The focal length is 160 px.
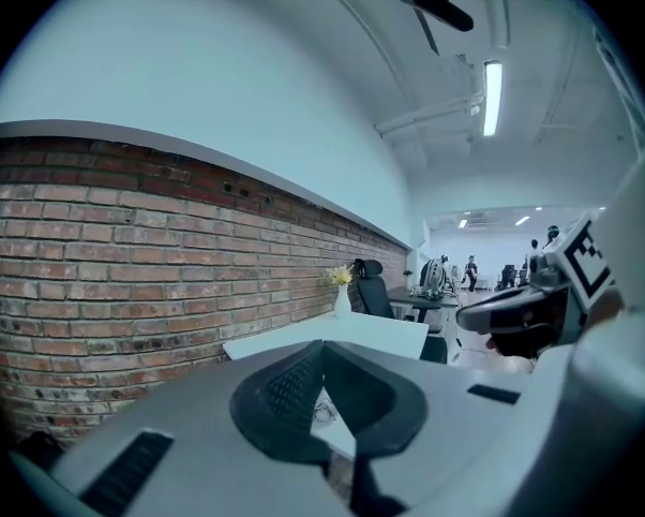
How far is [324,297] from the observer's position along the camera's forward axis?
3.383 feet

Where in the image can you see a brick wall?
[139,267]

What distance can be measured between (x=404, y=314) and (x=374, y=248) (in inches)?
86.76

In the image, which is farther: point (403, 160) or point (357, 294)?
point (403, 160)

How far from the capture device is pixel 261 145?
555 millimetres

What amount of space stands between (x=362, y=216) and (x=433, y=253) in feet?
21.044

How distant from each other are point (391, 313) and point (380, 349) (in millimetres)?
892

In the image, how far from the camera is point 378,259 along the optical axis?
178.3cm

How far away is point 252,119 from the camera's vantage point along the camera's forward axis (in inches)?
20.22

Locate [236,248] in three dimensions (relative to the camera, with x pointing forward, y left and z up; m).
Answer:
(0.616, 0.352, 0.043)

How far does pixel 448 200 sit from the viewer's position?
2607 millimetres

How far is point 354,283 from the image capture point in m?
1.346

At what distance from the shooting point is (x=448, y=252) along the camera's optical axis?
559.6cm

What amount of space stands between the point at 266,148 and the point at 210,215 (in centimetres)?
34.6

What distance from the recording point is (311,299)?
0.940m

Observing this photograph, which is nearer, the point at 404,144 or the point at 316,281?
the point at 316,281

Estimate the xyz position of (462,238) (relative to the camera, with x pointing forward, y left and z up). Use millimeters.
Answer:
(5360, -5638, 827)

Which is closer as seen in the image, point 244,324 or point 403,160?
point 244,324
